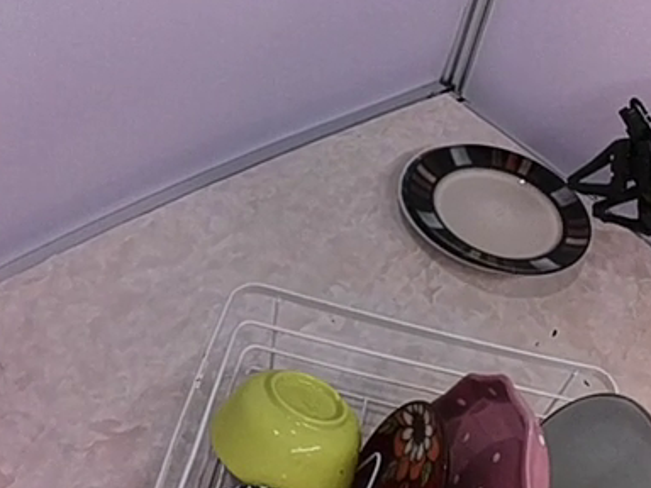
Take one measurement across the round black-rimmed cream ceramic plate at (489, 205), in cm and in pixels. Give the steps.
Actual size ≈ 23.1 cm
Edges: (400, 185), (590, 233)
Size in the image = √((590 − 400)² + (233 − 185)²) = 196 px
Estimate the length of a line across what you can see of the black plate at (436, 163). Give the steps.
Actual size ≈ 22.8 cm
Edges: (403, 178), (589, 240)
Size in the image = √((589 − 403)² + (240 − 178)²) = 196 px
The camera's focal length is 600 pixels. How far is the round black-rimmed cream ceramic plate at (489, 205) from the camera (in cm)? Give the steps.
Depth = focal length × actual size ÷ size in the image = 600 × 23.1 ÷ 196 = 70.7 cm
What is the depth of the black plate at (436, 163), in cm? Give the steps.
Depth = focal length × actual size ÷ size in the image = 600 × 22.8 ÷ 196 = 69.8 cm
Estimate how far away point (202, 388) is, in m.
0.486
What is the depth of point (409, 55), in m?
0.853
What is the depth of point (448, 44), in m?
0.912
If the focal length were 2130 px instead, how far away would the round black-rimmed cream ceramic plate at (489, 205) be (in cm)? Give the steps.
Depth = focal length × actual size ÷ size in the image = 2130 × 23.1 ÷ 196 = 251.0 cm
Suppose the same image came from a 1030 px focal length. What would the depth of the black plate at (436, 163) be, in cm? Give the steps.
Depth = focal length × actual size ÷ size in the image = 1030 × 22.8 ÷ 196 = 119.8 cm
